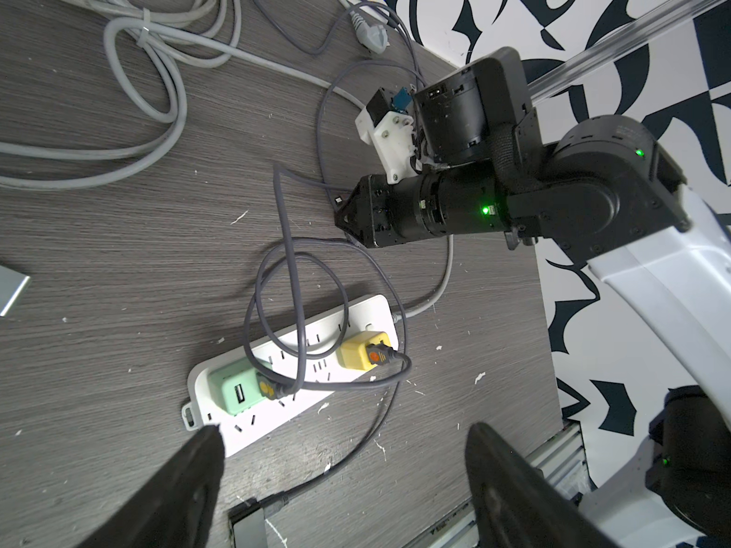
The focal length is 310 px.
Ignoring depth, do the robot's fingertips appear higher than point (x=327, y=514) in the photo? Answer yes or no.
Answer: Yes
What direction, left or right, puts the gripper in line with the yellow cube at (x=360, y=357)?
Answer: Right
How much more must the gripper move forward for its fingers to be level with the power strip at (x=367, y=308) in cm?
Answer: About 24.4 cm
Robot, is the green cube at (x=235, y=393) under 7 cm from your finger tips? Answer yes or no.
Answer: No
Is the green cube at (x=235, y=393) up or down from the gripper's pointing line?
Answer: Down
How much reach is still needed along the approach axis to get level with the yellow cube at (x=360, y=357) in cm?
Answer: About 16.8 cm
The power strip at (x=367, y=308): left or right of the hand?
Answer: Right
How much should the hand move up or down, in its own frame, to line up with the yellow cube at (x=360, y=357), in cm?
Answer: 11.9 cm down
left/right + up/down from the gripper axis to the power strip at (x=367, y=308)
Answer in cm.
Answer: 3.4 cm right / 11.6 cm down
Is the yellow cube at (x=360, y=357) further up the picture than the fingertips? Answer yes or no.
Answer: Yes
